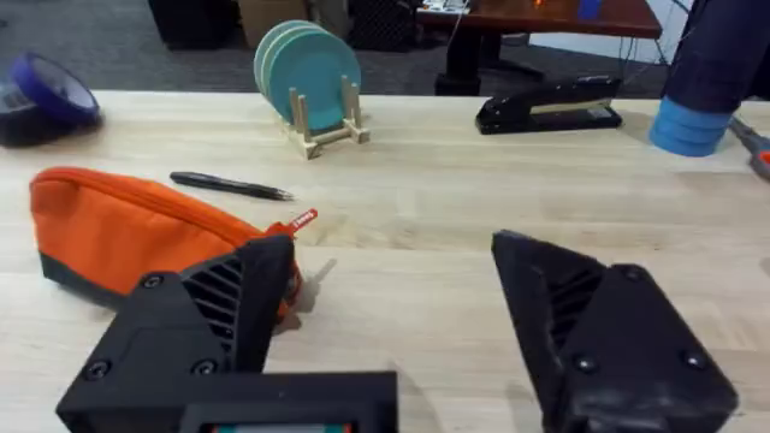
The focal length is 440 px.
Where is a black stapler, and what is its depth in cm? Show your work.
Pixel: (562, 106)
Opposite edges: (482, 108), (610, 101)
Size in pixels = sqrt((610 - 482)^2 + (108 - 101)^2) = 128 px
Real size: about 16.1 cm
Depth = focal length * real size / size in pixels = 440 * 16.1 / 128 = 55.3 cm
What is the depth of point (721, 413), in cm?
9.6
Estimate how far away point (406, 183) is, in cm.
47.9
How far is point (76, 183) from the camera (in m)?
0.329
